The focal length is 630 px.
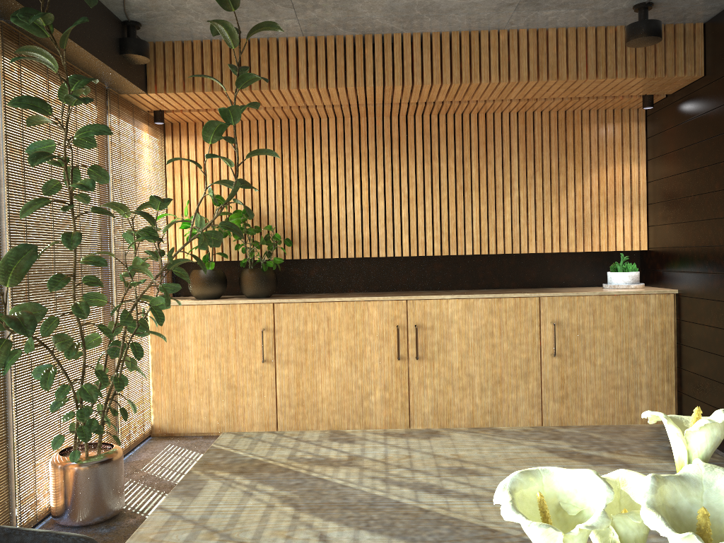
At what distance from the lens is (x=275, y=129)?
639 centimetres

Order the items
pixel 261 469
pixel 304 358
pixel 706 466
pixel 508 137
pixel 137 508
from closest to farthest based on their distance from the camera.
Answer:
1. pixel 706 466
2. pixel 261 469
3. pixel 137 508
4. pixel 304 358
5. pixel 508 137

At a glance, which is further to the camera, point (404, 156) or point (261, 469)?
point (404, 156)

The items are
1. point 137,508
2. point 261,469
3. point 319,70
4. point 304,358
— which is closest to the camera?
point 261,469

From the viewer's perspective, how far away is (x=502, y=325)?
5.77 meters

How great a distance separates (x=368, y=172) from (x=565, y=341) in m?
2.60

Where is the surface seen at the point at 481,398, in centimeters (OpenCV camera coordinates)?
(110, 117, 580)

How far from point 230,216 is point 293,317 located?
1194 millimetres

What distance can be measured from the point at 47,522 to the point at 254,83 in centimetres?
359

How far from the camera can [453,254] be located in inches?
251

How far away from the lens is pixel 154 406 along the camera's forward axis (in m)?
5.87

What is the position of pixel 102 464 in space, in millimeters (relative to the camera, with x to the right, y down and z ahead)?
(-1624, 1208, 3918)

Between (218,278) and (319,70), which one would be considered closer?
(319,70)

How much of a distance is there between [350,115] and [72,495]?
165 inches

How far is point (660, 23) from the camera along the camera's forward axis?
4.66 m

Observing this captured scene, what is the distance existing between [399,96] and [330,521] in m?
4.50

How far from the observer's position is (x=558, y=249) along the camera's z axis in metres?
6.35

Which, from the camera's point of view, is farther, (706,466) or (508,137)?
(508,137)

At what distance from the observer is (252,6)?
4.59 meters

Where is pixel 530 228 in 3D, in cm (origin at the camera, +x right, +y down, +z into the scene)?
(171, -43, 635)

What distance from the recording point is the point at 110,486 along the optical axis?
13.0 ft

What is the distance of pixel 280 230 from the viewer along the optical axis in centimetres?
641

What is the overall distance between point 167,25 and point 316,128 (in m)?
1.87
